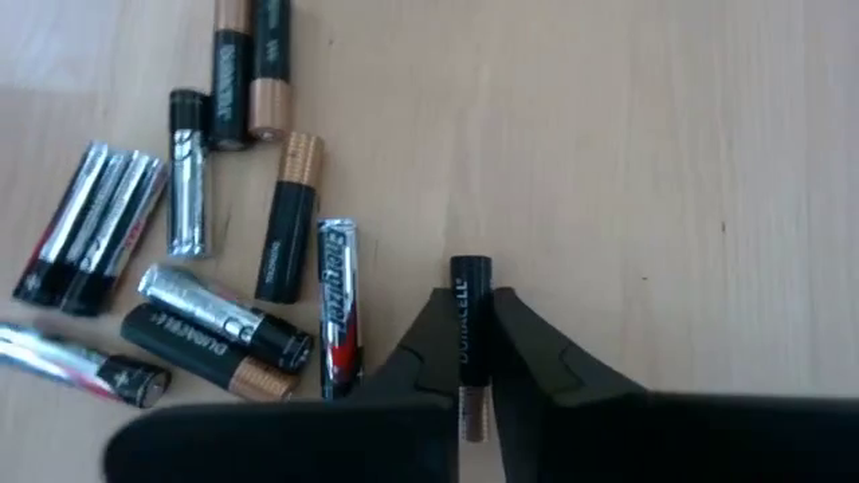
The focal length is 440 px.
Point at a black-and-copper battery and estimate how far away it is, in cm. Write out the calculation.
Location: (293, 201)
Endpoints: (275, 302), (305, 134)
Size in the image = sqrt((305 - 275)^2 + (302 - 134)^2) = 171 px
Physical size ≈ 3.8 cm
Depth = focal length * physical size / size in the image = 440 * 3.8 / 171 = 9.8 cm
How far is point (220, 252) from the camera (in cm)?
10.3
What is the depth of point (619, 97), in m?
0.100
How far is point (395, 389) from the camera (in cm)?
6.1
